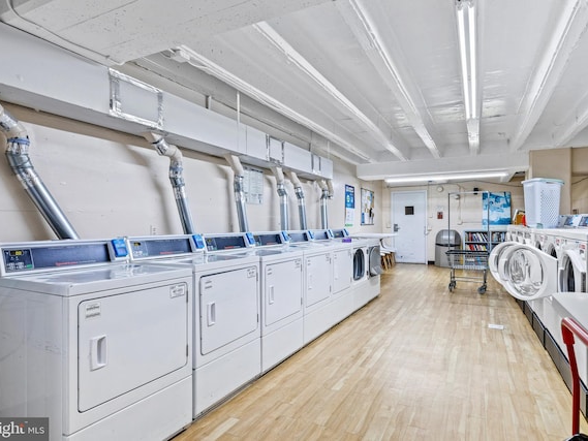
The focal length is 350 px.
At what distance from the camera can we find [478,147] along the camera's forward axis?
584cm

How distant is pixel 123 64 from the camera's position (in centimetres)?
238

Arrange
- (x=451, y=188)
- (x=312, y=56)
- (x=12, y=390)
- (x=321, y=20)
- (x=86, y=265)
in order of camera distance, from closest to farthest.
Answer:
(x=12, y=390) → (x=86, y=265) → (x=321, y=20) → (x=312, y=56) → (x=451, y=188)

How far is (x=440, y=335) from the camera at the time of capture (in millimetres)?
3463

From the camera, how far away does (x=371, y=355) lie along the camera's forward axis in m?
2.97

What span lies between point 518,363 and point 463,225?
6.51 metres

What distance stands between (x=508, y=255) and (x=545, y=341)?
121 cm

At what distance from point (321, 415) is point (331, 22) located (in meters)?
2.57

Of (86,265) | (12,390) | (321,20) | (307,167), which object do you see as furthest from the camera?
(307,167)

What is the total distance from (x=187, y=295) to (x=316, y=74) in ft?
6.48

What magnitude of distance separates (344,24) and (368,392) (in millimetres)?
2547

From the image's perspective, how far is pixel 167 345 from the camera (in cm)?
186

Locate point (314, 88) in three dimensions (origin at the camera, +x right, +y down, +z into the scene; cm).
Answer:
(19, -120, 315)

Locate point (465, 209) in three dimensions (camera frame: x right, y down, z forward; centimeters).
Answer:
(437, -29, 867)

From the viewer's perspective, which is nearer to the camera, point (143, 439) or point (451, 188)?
point (143, 439)

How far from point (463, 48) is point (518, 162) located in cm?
431

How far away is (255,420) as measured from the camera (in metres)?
2.04

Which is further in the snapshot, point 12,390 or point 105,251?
point 105,251

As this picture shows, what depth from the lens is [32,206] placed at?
2.08m

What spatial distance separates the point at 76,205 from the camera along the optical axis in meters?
2.30

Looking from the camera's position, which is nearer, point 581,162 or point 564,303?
point 564,303

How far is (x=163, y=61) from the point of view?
2.81 metres

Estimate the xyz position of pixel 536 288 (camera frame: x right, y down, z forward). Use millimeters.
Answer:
(2387, 670, 3323)
